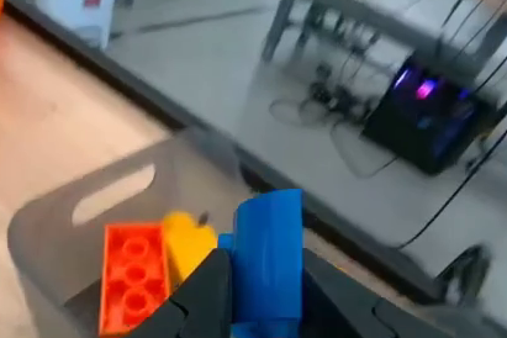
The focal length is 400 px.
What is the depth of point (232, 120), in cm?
205.9
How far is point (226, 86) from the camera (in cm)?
230.0
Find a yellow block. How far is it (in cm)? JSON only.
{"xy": [191, 241], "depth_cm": 22.8}
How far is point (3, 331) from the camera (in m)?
0.207
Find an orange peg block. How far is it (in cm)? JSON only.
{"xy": [135, 285], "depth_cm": 19.1}
